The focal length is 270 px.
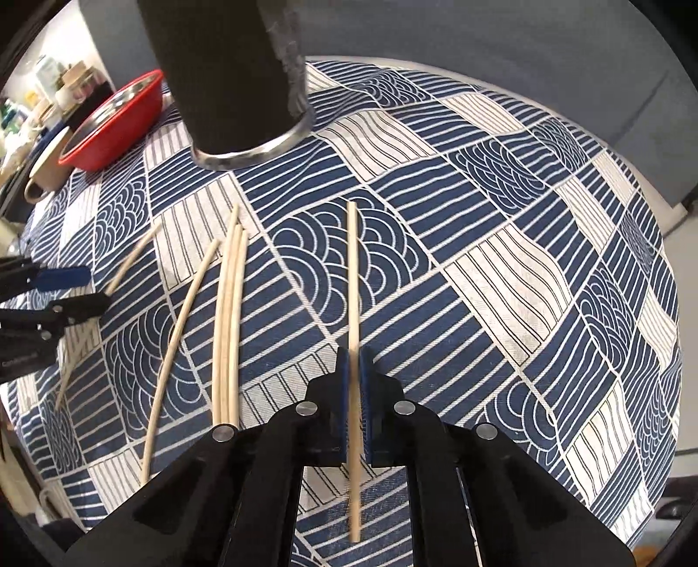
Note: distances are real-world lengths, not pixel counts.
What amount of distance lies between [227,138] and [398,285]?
0.16 m

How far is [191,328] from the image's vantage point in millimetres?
135

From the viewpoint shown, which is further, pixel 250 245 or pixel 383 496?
pixel 250 245

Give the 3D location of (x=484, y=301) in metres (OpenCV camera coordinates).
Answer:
(0.078, 0.006, 0.140)

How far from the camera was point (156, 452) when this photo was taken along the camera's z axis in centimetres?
10.6

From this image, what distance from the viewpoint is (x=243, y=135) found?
16.1cm

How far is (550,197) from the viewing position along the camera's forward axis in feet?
0.57

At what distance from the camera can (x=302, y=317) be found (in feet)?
0.45

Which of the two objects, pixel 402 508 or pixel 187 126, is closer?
pixel 402 508

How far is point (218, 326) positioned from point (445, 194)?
6.51 inches

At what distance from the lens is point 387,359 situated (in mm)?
129

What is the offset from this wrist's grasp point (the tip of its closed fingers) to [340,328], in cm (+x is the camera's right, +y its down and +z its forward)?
(-0.5, -1.7, 0.6)

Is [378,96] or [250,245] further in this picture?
[378,96]

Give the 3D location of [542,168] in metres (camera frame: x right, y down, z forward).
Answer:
(0.186, -0.117, 0.186)

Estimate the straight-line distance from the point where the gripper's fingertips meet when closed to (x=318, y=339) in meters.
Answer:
0.02

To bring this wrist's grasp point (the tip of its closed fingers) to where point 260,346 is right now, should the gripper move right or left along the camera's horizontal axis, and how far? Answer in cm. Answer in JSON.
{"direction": "left", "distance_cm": 4.7}

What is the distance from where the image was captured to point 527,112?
0.715 ft

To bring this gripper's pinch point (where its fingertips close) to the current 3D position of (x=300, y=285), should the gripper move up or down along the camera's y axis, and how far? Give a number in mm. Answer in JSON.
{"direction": "up", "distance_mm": 39}

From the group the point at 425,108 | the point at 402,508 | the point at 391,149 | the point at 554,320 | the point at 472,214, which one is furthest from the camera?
the point at 425,108

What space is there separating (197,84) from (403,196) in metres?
0.16

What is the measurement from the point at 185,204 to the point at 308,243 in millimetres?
108

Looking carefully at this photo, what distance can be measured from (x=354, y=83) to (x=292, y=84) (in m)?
0.13

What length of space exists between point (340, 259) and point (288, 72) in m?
0.14

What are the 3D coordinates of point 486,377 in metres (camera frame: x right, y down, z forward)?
(0.074, 0.046, 0.124)

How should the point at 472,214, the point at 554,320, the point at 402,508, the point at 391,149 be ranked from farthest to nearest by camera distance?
the point at 391,149, the point at 472,214, the point at 554,320, the point at 402,508

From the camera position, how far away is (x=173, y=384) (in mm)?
123

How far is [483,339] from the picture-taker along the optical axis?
13.2 centimetres
